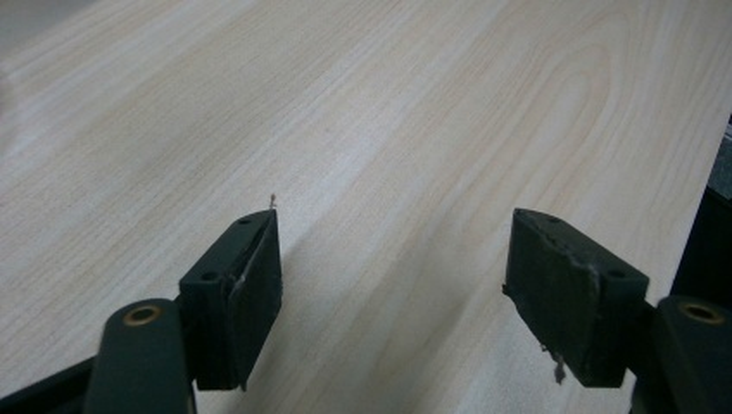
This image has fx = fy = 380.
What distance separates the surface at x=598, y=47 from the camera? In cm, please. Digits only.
17.0
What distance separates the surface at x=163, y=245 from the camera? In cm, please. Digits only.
11.2
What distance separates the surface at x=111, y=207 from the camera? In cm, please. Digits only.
11.4
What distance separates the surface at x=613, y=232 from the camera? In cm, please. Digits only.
13.4
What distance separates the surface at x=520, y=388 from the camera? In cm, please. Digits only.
10.9
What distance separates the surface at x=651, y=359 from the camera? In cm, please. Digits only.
6.1
